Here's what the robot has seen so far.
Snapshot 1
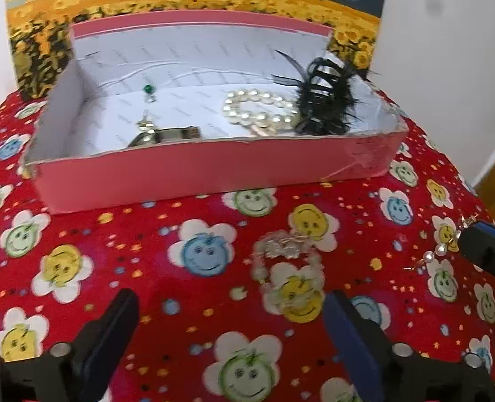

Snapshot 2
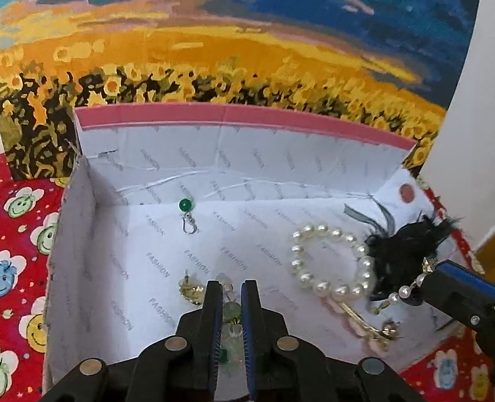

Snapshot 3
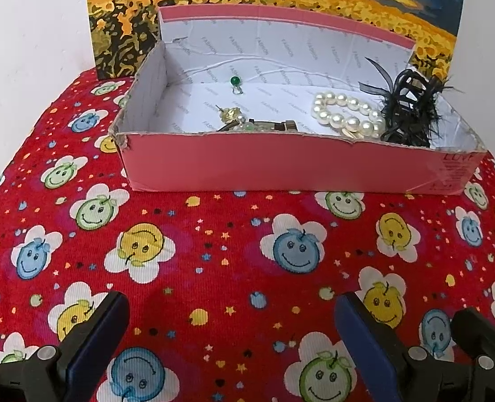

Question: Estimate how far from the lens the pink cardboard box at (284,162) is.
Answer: The depth is 15.6 centimeters.

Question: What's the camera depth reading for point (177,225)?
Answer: That's 15.9 centimeters.

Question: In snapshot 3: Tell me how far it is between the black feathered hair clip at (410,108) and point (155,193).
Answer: They're about 22.1 centimeters apart.

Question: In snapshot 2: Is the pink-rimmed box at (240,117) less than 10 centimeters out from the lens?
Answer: no

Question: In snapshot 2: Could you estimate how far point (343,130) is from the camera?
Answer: The camera is 19.8 centimeters from point (343,130).

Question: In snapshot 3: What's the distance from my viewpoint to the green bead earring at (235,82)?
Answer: Somewhere near 27.4 centimeters.

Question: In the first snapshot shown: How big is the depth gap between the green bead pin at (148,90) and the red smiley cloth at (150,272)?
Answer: The green bead pin at (148,90) sits 11.9 centimeters further back.

